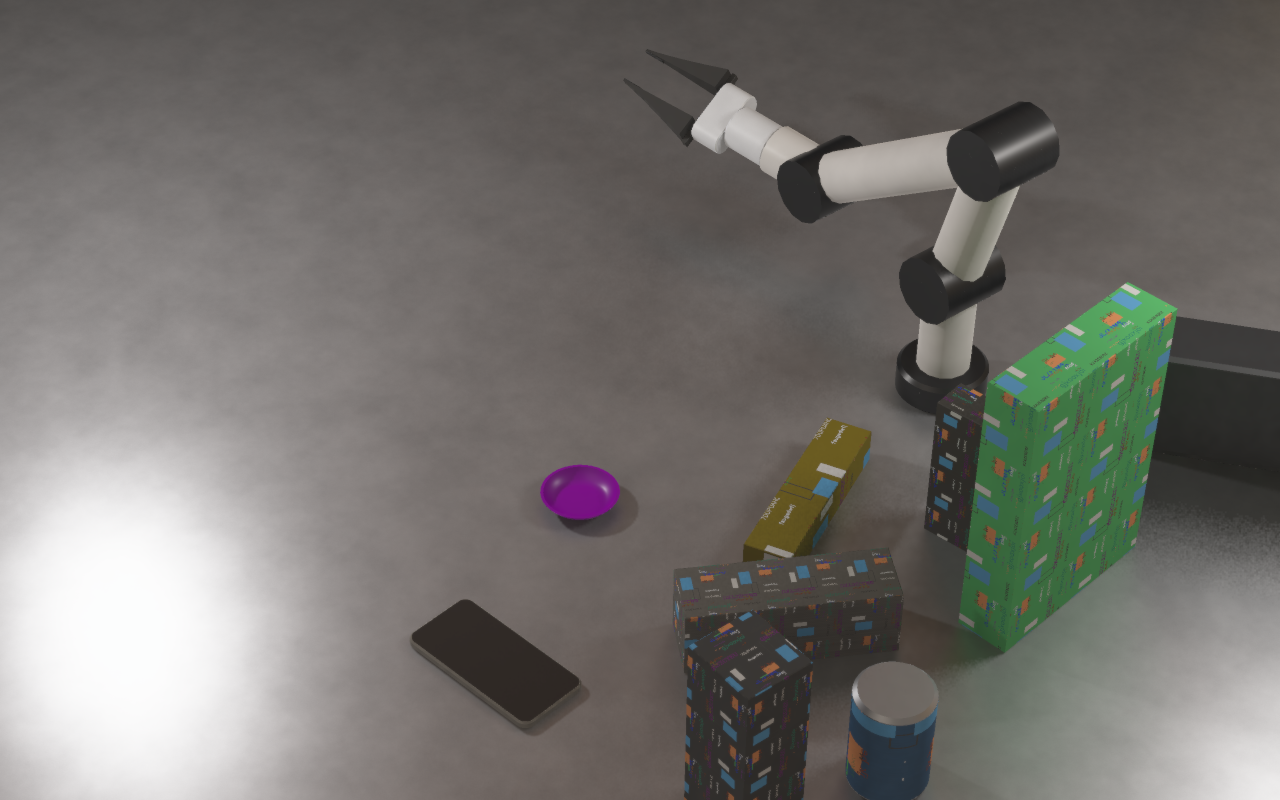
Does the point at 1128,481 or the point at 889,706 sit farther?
the point at 1128,481

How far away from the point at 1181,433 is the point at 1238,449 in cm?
6.0

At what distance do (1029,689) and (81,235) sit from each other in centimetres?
118.9

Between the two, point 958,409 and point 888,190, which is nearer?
point 958,409

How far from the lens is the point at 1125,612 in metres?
2.46

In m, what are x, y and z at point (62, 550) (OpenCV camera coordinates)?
(-0.556, 0.145, 2.511)

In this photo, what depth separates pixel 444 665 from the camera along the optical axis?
2388 millimetres

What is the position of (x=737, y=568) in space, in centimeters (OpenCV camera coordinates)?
(9.0, 15.5, 239.5)

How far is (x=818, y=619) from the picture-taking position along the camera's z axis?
93.41 inches

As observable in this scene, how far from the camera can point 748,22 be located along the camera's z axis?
10.615ft

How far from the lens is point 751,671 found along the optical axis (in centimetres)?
212.4

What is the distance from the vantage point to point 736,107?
284.8 centimetres

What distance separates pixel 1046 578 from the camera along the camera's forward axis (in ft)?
7.88

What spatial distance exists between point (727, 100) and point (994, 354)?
16.09 inches

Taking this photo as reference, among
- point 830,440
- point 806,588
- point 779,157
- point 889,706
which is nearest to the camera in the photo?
point 889,706

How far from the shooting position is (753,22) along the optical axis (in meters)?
3.23

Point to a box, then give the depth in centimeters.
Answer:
(797, 601), 236.3 centimeters

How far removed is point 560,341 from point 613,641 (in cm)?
44.4
